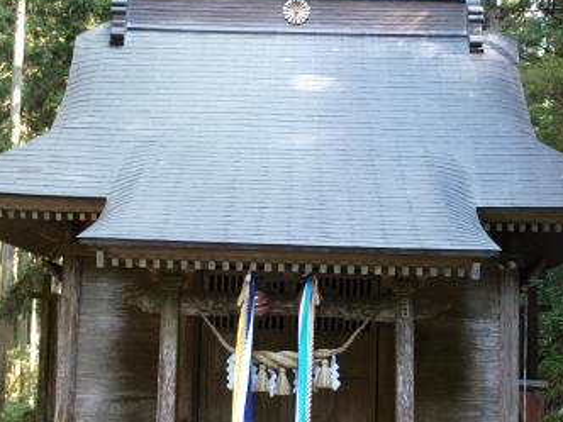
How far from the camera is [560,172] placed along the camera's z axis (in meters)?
10.2

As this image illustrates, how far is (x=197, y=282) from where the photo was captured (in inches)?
374

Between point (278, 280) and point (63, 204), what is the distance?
7.55ft

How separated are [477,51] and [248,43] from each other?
3.05m

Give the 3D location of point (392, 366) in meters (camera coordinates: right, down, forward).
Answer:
(1.23, 1.72, 10.24)

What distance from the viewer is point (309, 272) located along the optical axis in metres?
8.20

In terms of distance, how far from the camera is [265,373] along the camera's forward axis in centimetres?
859

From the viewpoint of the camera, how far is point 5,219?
9.72m

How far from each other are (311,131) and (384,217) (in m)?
2.49

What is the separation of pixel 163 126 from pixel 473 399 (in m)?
4.72

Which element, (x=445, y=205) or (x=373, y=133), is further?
(x=373, y=133)

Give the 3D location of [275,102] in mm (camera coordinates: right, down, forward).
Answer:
(-72, -1318, 11475)

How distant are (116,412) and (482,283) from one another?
14.1 feet

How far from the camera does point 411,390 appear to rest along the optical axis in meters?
8.49

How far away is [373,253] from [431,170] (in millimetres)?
2341

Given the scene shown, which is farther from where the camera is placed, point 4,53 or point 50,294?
point 4,53

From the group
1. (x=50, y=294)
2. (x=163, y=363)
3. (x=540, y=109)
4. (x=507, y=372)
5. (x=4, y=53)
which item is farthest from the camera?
(x=4, y=53)

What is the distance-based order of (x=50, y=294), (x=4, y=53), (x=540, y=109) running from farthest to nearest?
(x=4, y=53)
(x=540, y=109)
(x=50, y=294)

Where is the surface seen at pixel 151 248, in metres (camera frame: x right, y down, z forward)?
(-1.11, 0.32, 7.99)

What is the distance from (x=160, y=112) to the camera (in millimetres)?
11308

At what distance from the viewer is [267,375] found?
8612 millimetres

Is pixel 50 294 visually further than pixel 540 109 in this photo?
No

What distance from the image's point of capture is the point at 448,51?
12604mm
